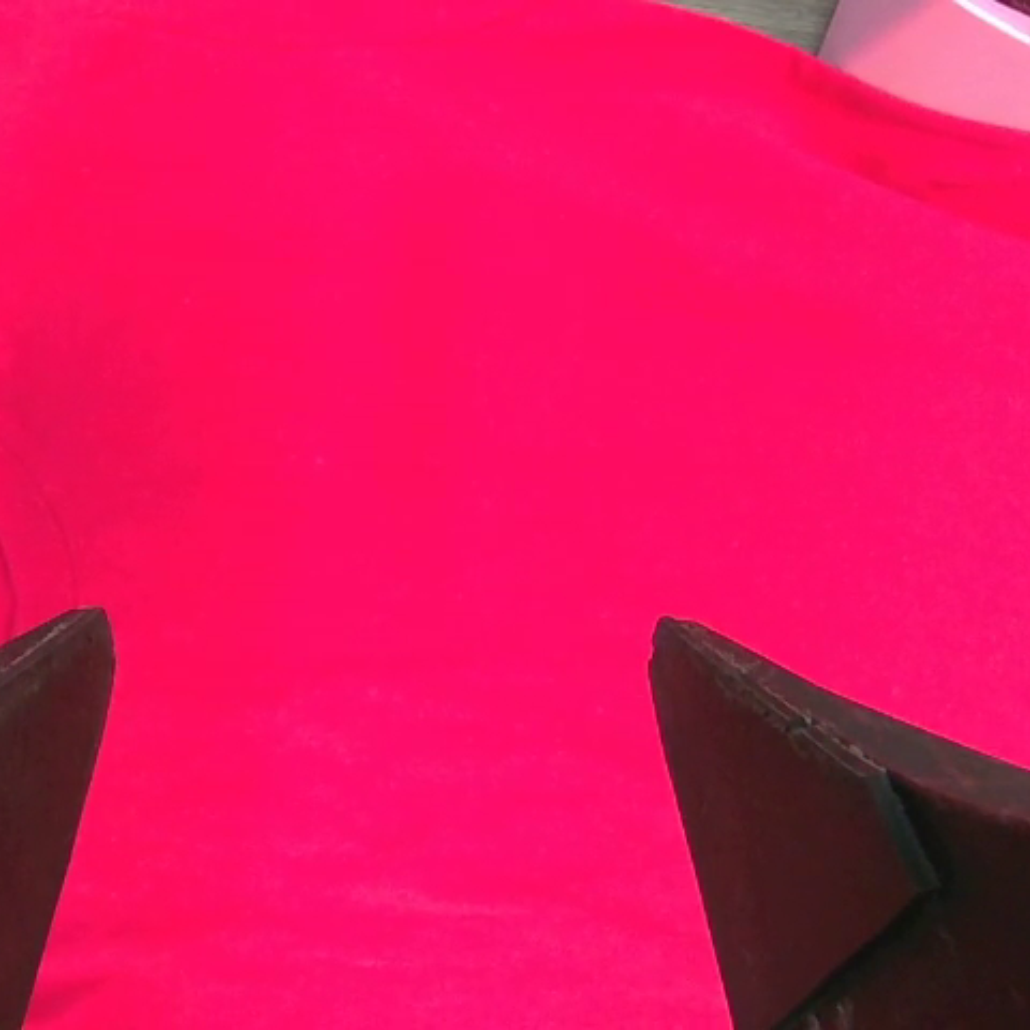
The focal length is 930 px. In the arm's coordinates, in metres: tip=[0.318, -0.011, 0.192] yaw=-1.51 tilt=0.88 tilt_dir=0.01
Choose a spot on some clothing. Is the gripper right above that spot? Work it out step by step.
Clothing: at (398, 342)
Going straight down, the gripper lands at: (353, 571)
Error right in the image ≈ 0.015 m
Error up in the image ≈ 0.078 m
Image right, in the arm's axes = (cos(yaw), sin(yaw)) = (cos(-1.51), sin(-1.51)) = (0.061, -0.998)
Image up, in the arm's axes = (-sin(yaw), cos(yaw)) = (0.998, 0.061)
Move = error right × image right + error up × image up = 0.015 × (0.061, -0.998) + 0.078 × (0.998, 0.061) = (0.079, -0.010) m
New position = tip + move = (0.318, -0.011) + (0.079, -0.010) = (0.397, -0.021) m
Length of the move = √(0.079² + (-0.010)²) = 0.080 m
Lined up (within 0.02 m)? 0.080 ≥ 0.02, so no
